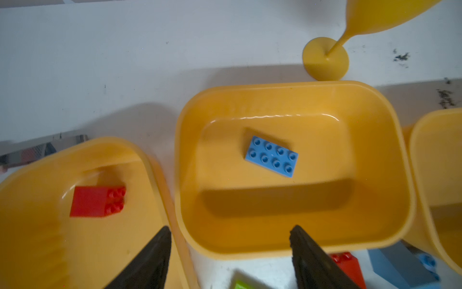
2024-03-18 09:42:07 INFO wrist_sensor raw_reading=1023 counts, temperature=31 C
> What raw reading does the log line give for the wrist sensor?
1023 counts
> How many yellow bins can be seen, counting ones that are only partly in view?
Three bins
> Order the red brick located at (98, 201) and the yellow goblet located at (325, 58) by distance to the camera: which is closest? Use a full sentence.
Between the red brick located at (98, 201) and the yellow goblet located at (325, 58), the one closer to the camera is the red brick.
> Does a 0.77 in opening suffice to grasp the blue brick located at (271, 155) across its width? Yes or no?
no
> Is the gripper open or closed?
The gripper is open.
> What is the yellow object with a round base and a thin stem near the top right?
It is a yellow goblet.
